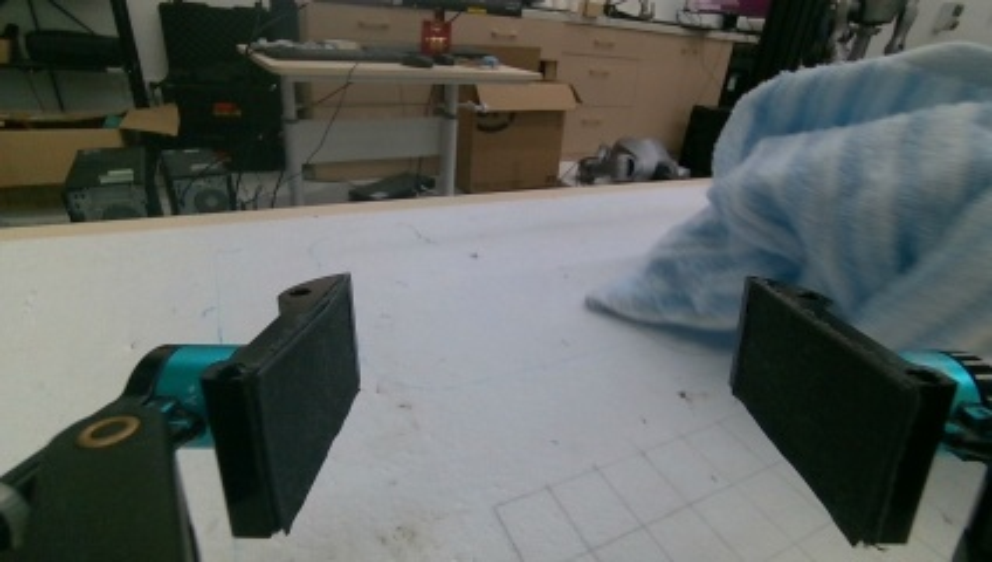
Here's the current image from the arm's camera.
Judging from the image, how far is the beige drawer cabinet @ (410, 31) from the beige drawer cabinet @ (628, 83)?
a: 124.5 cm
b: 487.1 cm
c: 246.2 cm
a: 124.5 cm

